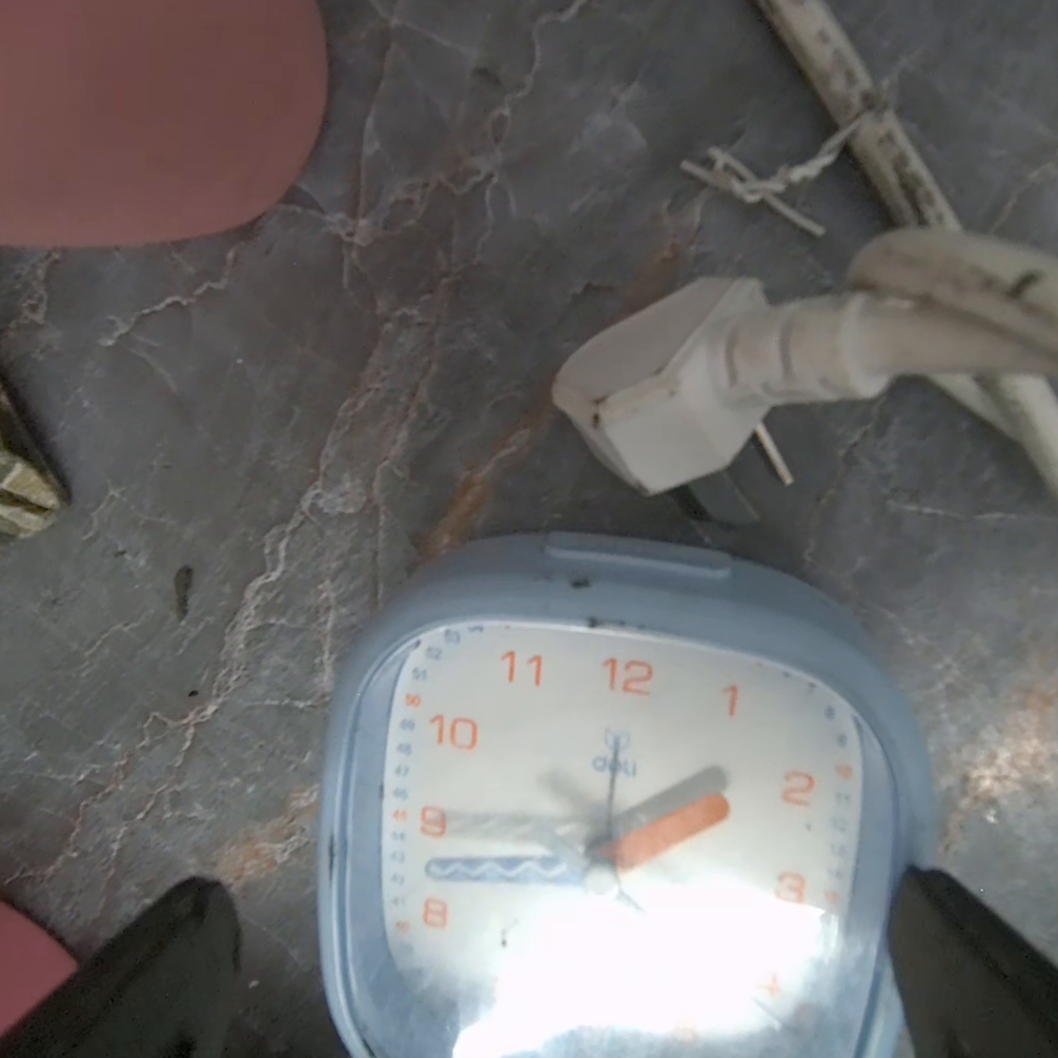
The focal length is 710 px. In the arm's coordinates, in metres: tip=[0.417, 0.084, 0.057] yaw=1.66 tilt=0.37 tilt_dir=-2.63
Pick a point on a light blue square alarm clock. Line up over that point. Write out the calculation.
Light blue square alarm clock: at (630, 818)
Spot straight below the gripper: (584, 840)
Error right in the image ≈ 0.006 m
Error up in the image ≈ 0.003 m
Image right, in the arm's axes = (cos(yaw), sin(yaw)) = (cos(1.66), sin(1.66)) = (-0.089, 0.996)
Image up, in the arm's axes = (-sin(yaw), cos(yaw)) = (-0.996, -0.089)
Move = error right × image right + error up × image up = 0.006 × (-0.089, 0.996) + 0.003 × (-0.996, -0.089) = (-0.004, 0.006) m
Goal = tip + move = (0.417, 0.084) + (-0.004, 0.006) = (0.413, 0.090) m
Length of the move = √((-0.004)² + 0.006²) = 0.007 m
Lined up already (within 0.02 m)? 0.007 < 0.02, so yes
